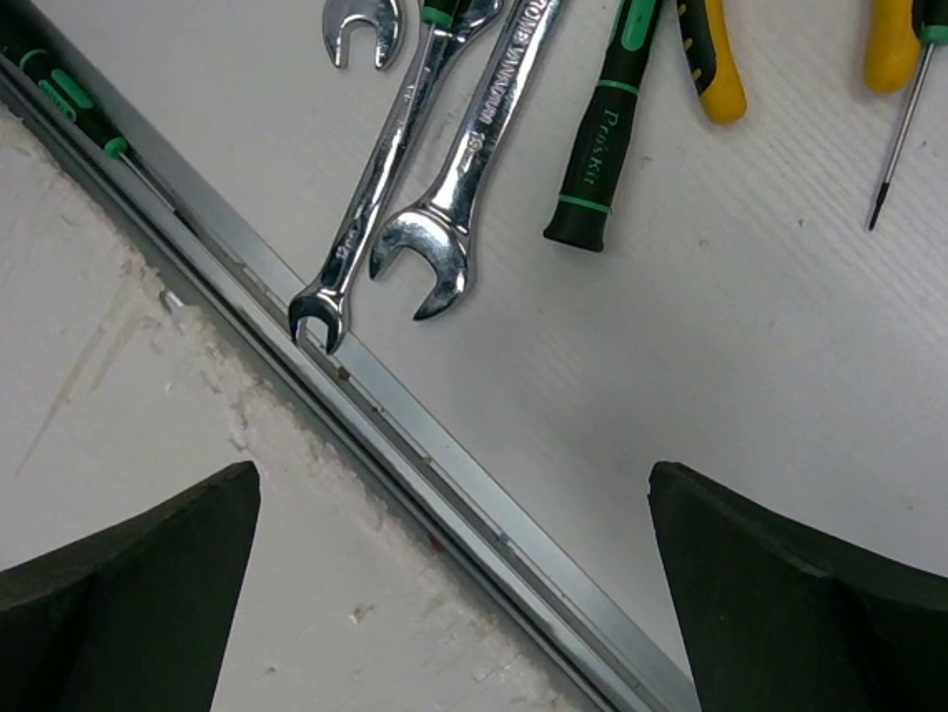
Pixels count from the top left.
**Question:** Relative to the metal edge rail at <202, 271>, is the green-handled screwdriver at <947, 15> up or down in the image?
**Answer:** Up

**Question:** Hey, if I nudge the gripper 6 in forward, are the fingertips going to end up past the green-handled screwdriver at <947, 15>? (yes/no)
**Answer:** Yes

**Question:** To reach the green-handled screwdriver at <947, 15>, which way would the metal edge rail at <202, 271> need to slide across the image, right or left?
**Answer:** Right

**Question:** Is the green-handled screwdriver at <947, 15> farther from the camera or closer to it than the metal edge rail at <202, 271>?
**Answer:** Closer

